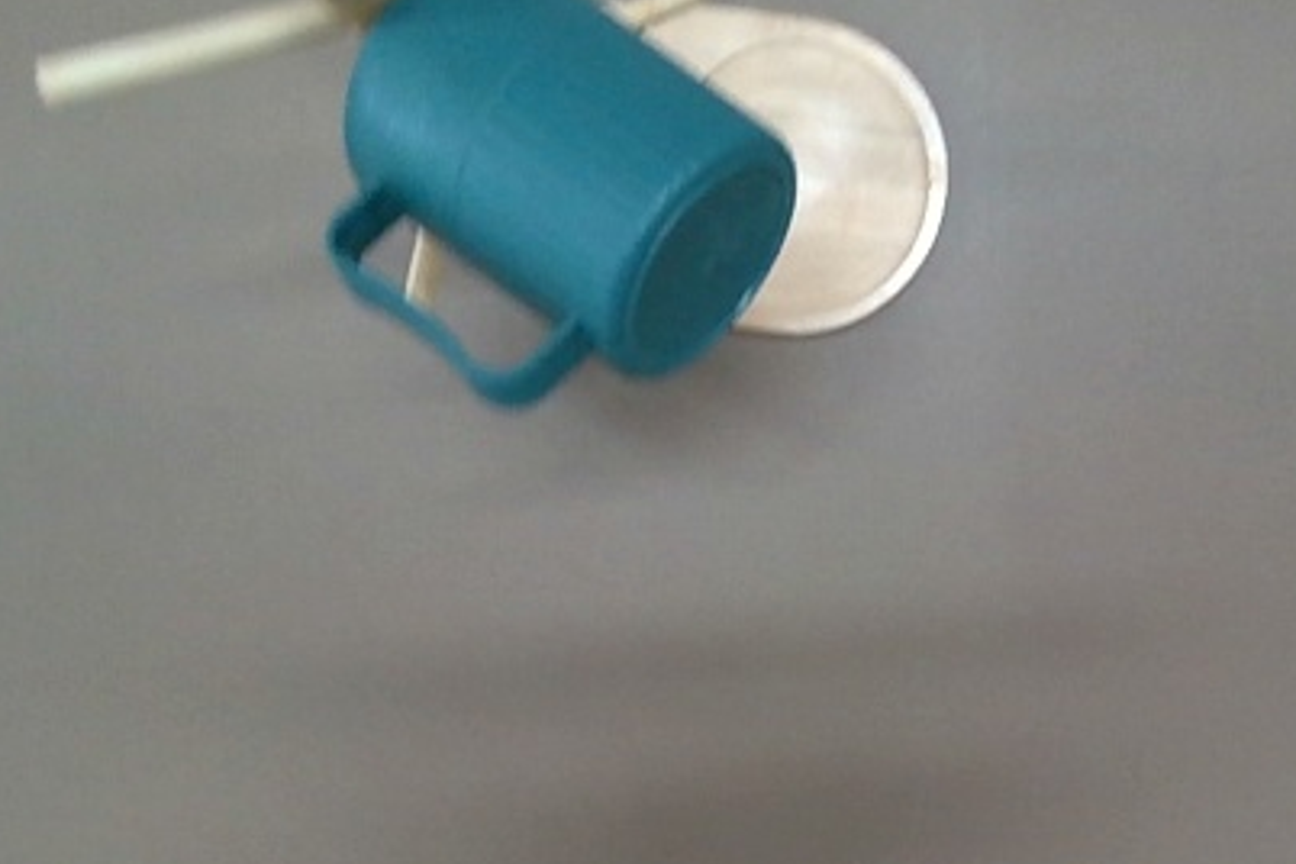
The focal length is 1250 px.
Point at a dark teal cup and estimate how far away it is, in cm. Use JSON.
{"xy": [514, 120], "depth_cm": 32.0}
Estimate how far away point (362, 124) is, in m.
0.331
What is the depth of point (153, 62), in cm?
31.9
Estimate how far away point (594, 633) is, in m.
0.603
